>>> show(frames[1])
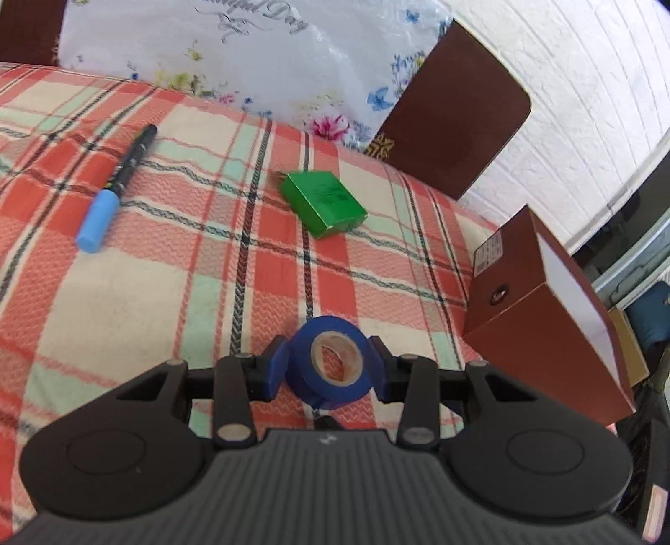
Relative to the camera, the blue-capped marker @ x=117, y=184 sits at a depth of 16 centimeters.
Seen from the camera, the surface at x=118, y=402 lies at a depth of 6 centimeters.
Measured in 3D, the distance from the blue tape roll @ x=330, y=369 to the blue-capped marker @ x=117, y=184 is 18 centimeters.
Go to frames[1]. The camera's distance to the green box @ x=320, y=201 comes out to 25 centimeters.
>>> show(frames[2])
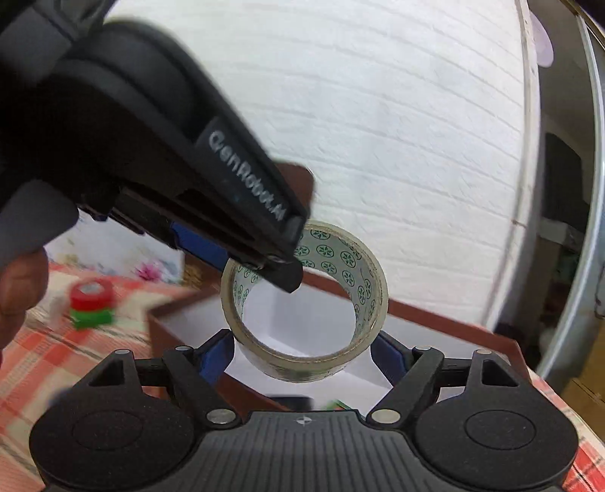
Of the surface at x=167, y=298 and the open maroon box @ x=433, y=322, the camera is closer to the open maroon box @ x=433, y=322.
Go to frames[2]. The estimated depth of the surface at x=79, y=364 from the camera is 20 centimeters.
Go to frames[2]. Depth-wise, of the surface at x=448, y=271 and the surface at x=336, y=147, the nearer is the surface at x=336, y=147.
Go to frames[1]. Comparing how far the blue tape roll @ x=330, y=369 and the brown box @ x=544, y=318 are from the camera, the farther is the brown box.
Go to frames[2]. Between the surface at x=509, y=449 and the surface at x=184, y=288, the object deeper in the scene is the surface at x=184, y=288.
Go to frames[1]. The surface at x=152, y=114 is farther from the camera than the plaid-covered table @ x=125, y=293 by 9 centimeters.
